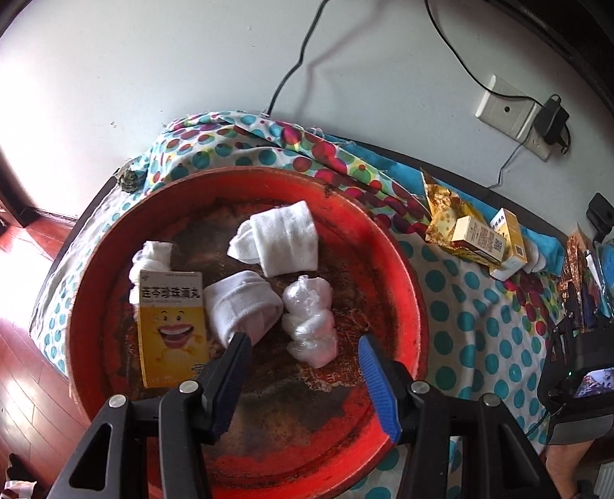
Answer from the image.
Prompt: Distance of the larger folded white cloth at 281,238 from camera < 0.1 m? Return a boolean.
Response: False

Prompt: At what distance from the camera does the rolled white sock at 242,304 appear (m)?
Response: About 0.17 m.

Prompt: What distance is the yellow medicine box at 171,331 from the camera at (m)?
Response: About 0.15 m.

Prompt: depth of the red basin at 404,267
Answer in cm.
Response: About 21 cm.

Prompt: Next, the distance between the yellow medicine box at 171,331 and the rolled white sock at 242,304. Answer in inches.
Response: About 2 in.

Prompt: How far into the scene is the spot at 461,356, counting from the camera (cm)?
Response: About 20 cm.

